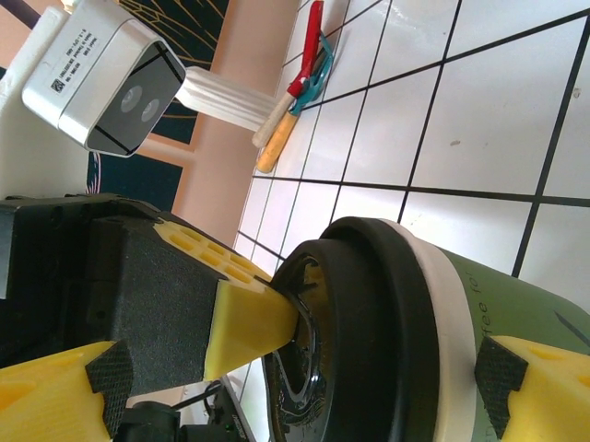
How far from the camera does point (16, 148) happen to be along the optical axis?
0.110 meters

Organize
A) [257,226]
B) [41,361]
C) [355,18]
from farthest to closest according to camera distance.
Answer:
1. [257,226]
2. [355,18]
3. [41,361]

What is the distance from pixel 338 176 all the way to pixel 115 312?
28.9 centimetres

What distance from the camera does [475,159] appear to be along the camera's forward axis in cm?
22.8

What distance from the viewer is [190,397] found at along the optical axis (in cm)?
49.8

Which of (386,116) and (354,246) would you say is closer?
(354,246)

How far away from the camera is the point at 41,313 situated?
0.110 m

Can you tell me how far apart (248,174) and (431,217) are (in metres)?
0.505

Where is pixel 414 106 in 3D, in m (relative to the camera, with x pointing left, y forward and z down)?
(-0.097, 0.294, -0.096)

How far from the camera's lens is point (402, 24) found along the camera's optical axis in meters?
0.335

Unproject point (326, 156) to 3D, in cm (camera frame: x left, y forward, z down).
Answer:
(-3.6, 41.0, -7.7)

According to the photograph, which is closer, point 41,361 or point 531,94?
point 41,361

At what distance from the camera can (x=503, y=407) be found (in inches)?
3.22

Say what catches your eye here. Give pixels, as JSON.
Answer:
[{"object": "green coffee cup", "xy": [525, 294]}]

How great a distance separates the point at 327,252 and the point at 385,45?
318 mm

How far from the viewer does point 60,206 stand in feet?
0.354

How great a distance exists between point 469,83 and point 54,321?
26.9 cm

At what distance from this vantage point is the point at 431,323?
0.281 ft
